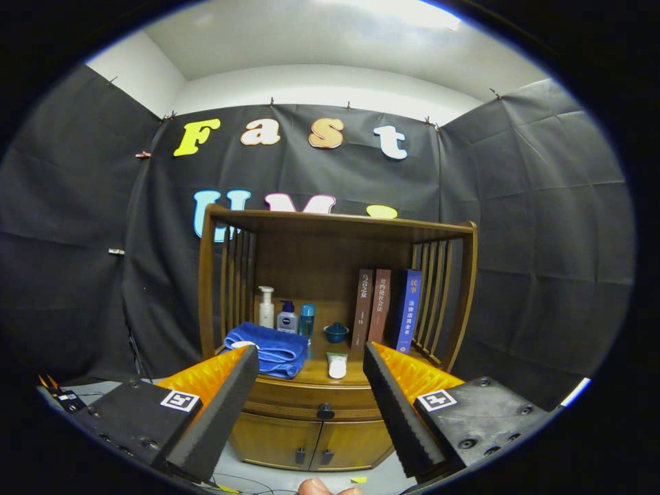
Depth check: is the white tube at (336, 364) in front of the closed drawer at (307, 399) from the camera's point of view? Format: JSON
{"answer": false}
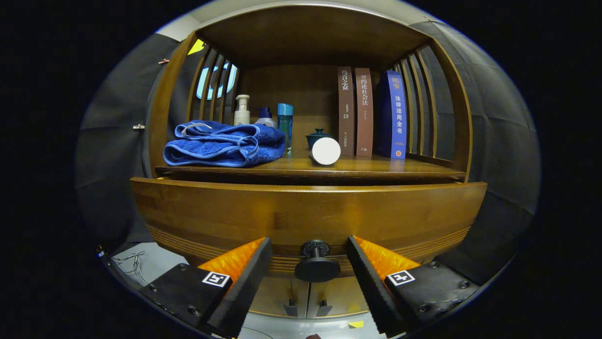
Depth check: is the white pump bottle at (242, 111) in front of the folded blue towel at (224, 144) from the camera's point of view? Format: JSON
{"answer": false}
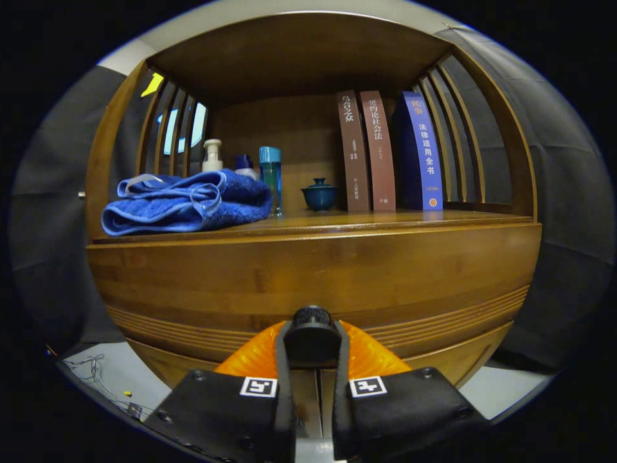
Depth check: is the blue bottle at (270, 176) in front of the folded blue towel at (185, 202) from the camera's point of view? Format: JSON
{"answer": false}
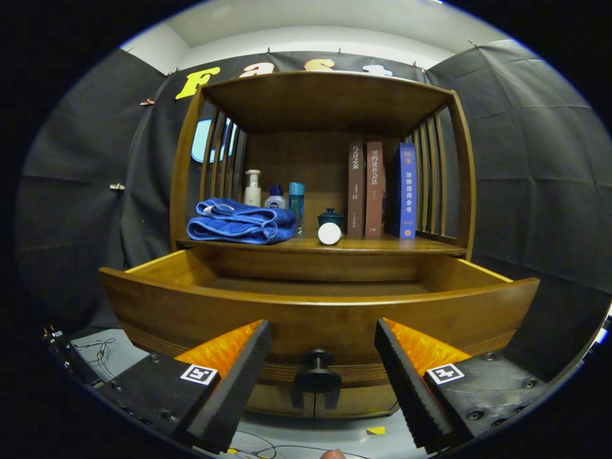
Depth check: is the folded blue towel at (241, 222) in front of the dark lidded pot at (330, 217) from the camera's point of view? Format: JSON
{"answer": true}
